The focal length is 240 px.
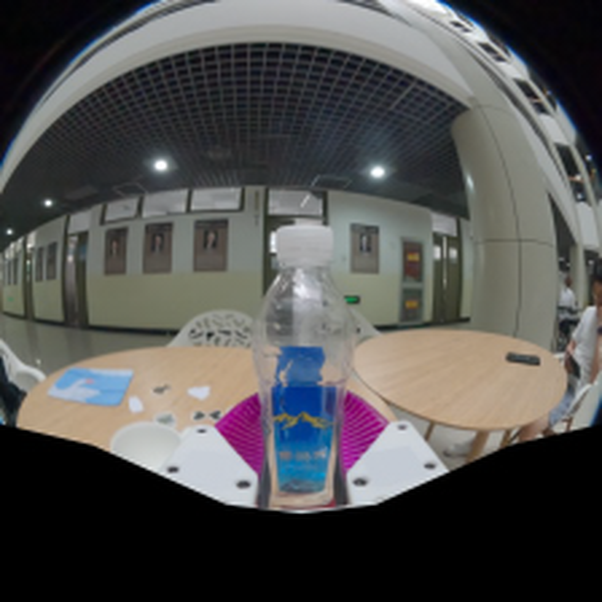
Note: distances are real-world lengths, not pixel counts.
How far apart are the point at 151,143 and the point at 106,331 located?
3642 mm

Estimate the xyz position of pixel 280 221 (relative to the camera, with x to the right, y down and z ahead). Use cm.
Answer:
(-36.0, -137.4, 396.3)

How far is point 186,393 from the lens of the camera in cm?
45.1

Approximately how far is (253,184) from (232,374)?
3693mm

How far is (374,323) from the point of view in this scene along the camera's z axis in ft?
14.45

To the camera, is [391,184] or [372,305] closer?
[391,184]

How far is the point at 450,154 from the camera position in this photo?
2008 millimetres

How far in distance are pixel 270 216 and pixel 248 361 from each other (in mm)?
3634

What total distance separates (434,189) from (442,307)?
2697 mm

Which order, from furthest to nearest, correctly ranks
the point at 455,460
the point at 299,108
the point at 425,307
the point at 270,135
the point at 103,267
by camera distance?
the point at 425,307, the point at 103,267, the point at 270,135, the point at 299,108, the point at 455,460

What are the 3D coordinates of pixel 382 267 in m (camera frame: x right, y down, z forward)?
(1.557, -0.625, 4.286)

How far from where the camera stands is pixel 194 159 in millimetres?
2410

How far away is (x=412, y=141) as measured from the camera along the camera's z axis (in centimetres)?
195.0

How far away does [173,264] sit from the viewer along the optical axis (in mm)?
3613

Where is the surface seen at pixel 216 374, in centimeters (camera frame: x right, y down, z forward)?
(-22.5, 19.8, 57.3)

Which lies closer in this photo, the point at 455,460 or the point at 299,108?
the point at 455,460

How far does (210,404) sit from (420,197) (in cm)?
468.5

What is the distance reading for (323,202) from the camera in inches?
157.21

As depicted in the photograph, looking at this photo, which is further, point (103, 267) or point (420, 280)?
point (420, 280)

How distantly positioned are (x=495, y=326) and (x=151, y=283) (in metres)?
4.74

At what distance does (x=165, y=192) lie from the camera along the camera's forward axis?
10.969 feet

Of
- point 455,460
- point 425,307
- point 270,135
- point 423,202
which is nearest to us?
point 455,460

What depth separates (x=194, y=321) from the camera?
1.38 m
